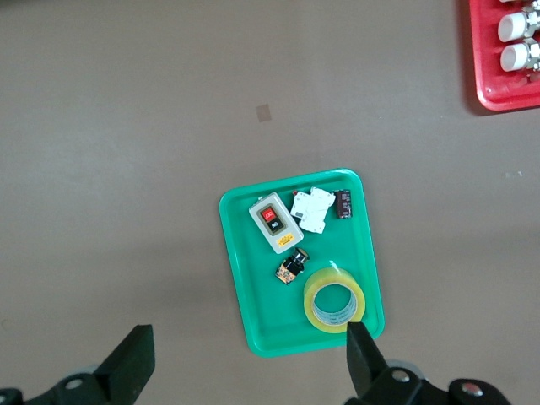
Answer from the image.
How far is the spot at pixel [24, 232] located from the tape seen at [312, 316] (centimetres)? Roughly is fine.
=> 59 centimetres
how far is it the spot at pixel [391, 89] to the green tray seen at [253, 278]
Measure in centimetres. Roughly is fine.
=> 44 centimetres
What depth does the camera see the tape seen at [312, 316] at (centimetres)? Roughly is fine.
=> 59 centimetres
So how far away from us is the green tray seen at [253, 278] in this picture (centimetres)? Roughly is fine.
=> 64 centimetres
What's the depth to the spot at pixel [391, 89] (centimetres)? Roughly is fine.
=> 59 centimetres
